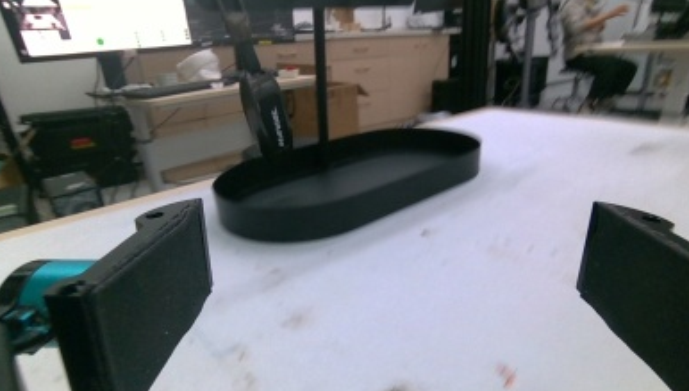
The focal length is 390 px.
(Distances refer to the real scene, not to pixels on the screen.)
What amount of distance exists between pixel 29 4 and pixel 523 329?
1.676 metres

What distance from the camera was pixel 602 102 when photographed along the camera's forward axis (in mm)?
3288

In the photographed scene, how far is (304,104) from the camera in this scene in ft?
7.621

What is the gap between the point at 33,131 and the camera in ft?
7.157

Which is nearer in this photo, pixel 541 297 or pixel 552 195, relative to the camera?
pixel 541 297

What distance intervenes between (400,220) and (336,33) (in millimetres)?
2775

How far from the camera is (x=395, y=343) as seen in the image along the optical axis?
19.1cm

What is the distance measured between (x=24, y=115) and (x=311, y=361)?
8.904 ft

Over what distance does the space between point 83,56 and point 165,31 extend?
1.036 feet

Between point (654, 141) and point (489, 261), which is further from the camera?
point (654, 141)

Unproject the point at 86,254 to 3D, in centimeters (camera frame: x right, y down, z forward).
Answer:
(-19.7, 4.5, 30.1)

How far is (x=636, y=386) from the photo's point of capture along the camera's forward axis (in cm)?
15.8

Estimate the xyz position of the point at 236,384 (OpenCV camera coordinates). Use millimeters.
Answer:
(-48, 85, 174)

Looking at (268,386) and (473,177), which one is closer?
(268,386)

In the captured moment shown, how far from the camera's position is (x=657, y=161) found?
413 mm

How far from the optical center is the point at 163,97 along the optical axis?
1362 millimetres

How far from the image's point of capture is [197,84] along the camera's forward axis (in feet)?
4.913

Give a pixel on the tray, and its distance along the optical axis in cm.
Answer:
[352,181], 41.2 cm
